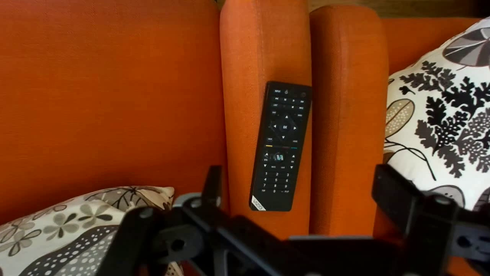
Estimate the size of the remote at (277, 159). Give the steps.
Real size ≈ 16.0 cm
Endpoints: (270, 210), (290, 84)
Size in pixels = √((290 − 270)² + (210 − 84)²) = 128 px
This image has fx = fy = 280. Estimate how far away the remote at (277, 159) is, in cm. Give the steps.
Depth = focal length × real size ÷ size in pixels = 280 × 16.0 ÷ 128 = 35.0 cm
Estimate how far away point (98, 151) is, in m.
0.50
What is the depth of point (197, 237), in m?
0.11
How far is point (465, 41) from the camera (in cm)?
51.5
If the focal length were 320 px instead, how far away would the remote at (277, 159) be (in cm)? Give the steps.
Depth = focal length × real size ÷ size in pixels = 320 × 16.0 ÷ 128 = 40.0 cm
